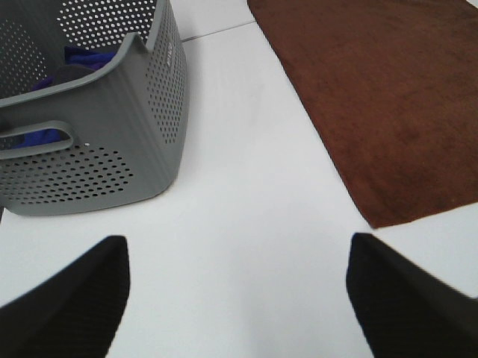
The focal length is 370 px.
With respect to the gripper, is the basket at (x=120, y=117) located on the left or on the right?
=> left
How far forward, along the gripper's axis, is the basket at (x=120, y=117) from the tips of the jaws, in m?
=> around 0.253 m
